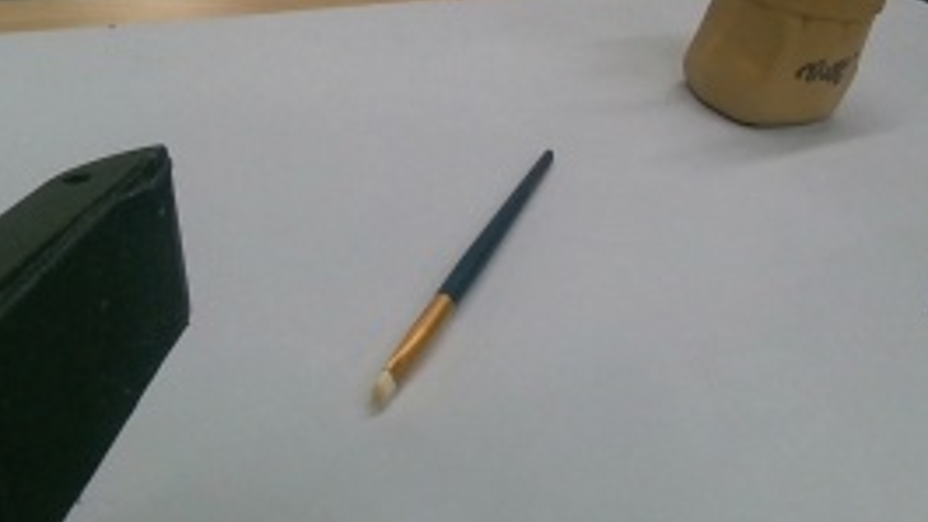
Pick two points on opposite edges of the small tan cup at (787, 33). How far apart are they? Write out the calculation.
True size ≈ 7.5 cm
Edges: (715, 0), (855, 64)
Apparent size = √((855 − 715)² + (64 − 0)²) = 154 px
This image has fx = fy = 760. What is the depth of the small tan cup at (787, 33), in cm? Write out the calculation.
Distance from the camera = focal length × true size ÷ apparent size = 760 × 7.5 ÷ 154 = 37.0 cm
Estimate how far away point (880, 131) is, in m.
0.395
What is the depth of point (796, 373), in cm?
23.5
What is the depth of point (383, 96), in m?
0.353
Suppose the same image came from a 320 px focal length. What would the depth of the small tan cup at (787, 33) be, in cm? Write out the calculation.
Distance from the camera = focal length × true size ÷ apparent size = 320 × 7.5 ÷ 154 = 15.6 cm
